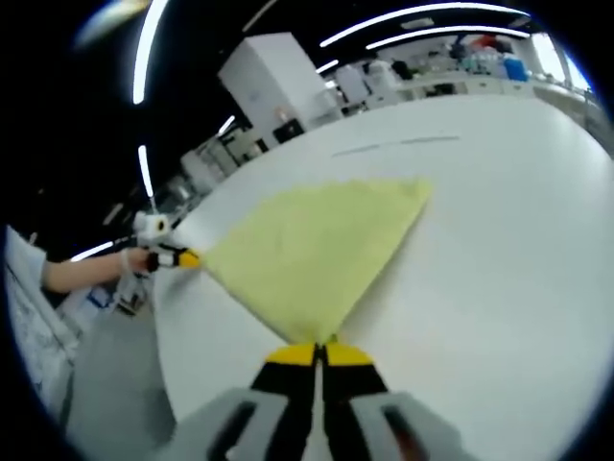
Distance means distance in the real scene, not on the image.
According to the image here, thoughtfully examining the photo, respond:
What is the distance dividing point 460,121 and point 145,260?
77.9 cm

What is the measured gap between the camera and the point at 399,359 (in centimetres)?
10.0

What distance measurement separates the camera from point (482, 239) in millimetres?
121

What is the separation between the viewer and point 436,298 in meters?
0.115

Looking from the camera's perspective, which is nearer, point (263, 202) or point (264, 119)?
point (263, 202)

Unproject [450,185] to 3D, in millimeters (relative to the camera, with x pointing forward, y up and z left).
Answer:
(182, 69, -150)

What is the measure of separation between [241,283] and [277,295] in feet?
0.241

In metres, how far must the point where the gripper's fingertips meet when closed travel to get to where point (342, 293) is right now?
0.029

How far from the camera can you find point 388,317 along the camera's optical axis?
12.5 centimetres

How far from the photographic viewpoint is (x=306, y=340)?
13.2 cm

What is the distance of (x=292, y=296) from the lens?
17.2 cm

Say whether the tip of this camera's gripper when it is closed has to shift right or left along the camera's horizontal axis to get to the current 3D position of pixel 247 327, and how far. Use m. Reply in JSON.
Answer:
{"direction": "left", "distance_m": 0.081}

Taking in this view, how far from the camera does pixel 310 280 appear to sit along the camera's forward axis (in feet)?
0.568

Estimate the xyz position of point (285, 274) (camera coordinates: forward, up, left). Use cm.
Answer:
(19.8, -2.6, 3.1)

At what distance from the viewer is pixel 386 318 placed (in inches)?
4.94

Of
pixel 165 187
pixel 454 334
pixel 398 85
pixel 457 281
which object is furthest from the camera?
pixel 165 187

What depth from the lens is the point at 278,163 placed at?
29.59 inches

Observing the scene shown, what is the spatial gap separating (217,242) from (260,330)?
0.958ft

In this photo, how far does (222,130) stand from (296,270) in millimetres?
6650

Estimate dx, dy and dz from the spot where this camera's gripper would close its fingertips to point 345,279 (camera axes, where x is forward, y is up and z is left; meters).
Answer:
(0.027, 0.031, -0.012)

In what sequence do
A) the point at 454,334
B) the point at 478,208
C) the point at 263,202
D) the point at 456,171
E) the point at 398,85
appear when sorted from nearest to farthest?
the point at 454,334 → the point at 478,208 → the point at 456,171 → the point at 263,202 → the point at 398,85

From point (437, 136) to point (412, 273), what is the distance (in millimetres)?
305

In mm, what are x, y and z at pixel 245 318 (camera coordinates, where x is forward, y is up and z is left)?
(195, -75, 75)

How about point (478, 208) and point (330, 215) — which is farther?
point (330, 215)

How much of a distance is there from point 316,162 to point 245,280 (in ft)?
1.224

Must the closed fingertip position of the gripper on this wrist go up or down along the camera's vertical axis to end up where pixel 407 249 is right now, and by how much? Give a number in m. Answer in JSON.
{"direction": "up", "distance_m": 0.054}

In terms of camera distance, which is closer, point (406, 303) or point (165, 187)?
point (406, 303)
